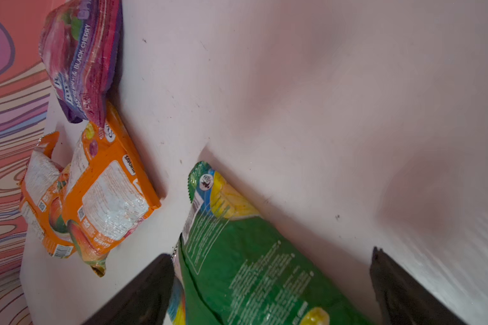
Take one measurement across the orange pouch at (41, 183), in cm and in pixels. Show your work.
True size ≈ 14.6 cm
Edge pixels: (37, 144), (49, 253)
Size in the image = √((49 − 37)² + (253 − 144)²) = 110 px
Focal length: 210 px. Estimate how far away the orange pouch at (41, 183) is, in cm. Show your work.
Depth = focal length × true size / size in the image = 210 × 14.6 / 110 = 27.9 cm
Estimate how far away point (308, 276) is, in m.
0.113
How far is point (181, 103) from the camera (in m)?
0.181
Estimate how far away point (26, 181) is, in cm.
30.2
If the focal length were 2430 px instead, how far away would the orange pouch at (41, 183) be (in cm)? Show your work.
Depth = focal length × true size / size in the image = 2430 × 14.6 / 110 = 322.5 cm
